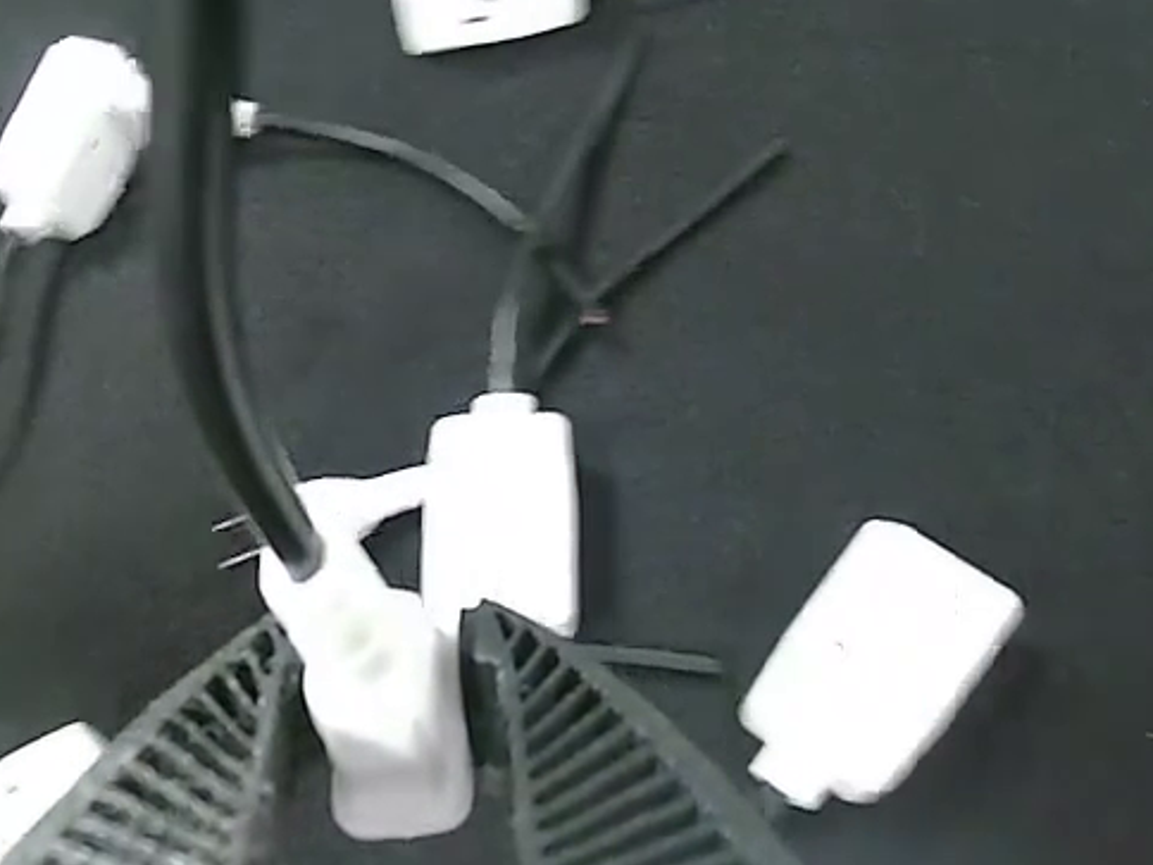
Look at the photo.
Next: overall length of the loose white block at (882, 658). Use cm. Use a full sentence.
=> The length of the loose white block at (882, 658) is about 5.7 centimetres.
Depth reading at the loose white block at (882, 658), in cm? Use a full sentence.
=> Relative to the camera, the loose white block at (882, 658) sits at a depth of 20.5 centimetres.
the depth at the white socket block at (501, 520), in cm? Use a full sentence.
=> Measured from the camera, the white socket block at (501, 520) is 22.9 centimetres away.
